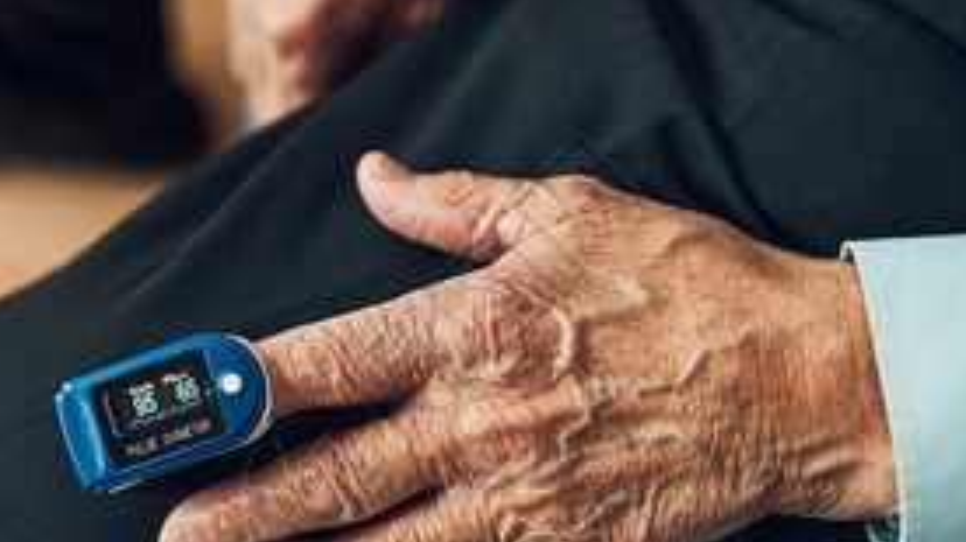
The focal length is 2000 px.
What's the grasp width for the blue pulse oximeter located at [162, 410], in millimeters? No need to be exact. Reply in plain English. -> I'd put it at 32 millimeters.
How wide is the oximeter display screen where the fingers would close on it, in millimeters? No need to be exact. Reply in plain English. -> Roughly 31 millimeters.
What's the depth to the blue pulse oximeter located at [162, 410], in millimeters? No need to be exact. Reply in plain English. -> 539 millimeters from the camera.
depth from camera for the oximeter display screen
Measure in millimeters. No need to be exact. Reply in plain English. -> It's roughly 539 millimeters from the lens.
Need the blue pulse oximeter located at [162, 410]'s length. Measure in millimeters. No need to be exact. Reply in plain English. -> 56 millimeters end to end.
